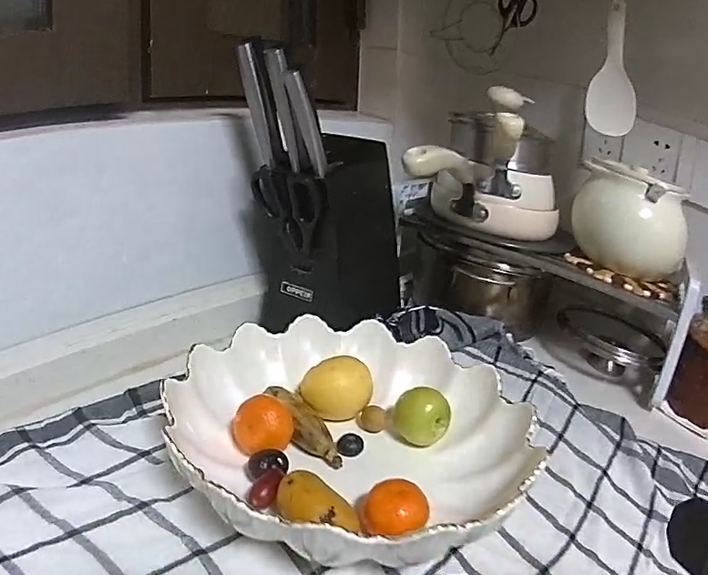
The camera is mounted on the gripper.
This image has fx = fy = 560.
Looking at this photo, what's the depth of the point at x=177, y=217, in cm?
I'd say 54.9 centimetres.
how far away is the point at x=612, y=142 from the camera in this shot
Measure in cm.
Looks like 75.1 centimetres.
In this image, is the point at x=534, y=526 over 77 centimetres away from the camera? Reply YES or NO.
NO
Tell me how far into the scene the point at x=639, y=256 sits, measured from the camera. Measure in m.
It's roughly 0.630 metres from the lens.
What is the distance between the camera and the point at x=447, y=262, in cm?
The camera is 71.6 centimetres from the point at x=447, y=262.
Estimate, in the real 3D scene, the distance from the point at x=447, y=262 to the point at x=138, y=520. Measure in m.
It comes to 0.500 metres.
